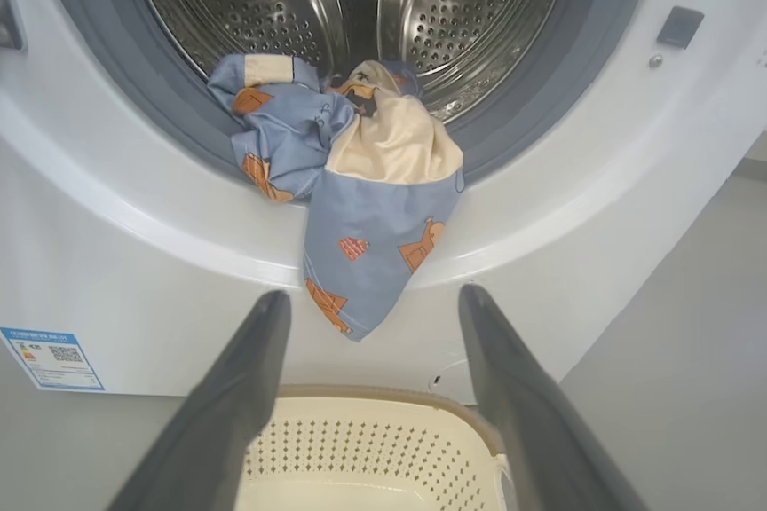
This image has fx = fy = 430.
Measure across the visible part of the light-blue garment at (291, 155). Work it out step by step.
Real size ≈ 21.8 cm
Edge pixels: (208, 83), (418, 265)
Size in pixels = √((418 - 208)² + (265 - 83)²) = 278 px
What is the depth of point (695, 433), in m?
0.60
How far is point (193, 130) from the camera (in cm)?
28.8
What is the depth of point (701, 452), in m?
0.58
